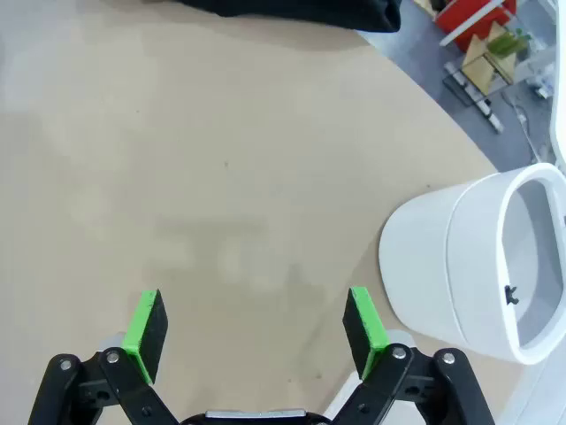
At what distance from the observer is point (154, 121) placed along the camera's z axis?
0.793ft

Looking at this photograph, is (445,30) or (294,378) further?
(445,30)

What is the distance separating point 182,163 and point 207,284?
0.097 m

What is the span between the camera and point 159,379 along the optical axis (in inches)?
8.85

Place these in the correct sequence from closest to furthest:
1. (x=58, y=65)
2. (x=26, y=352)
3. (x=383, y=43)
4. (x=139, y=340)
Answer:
(x=139, y=340), (x=26, y=352), (x=58, y=65), (x=383, y=43)

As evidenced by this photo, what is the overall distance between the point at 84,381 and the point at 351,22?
342 mm

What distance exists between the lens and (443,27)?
4.906 ft

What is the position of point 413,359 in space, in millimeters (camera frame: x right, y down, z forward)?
(42, 45, 92)

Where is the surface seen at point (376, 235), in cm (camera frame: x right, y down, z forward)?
(8.3, 1.3, 28.0)

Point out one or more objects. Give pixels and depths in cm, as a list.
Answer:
- round white bin (468, 265): 17.2 cm

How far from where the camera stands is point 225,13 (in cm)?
25.8

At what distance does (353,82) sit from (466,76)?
1.442 m

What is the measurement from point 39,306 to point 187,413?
0.499 ft

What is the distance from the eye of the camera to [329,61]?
0.936 feet

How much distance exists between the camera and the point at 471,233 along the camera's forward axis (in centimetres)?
17.1

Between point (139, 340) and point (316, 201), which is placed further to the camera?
point (316, 201)

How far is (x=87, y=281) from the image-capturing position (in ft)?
0.717

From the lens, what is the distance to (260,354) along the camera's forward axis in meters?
0.246
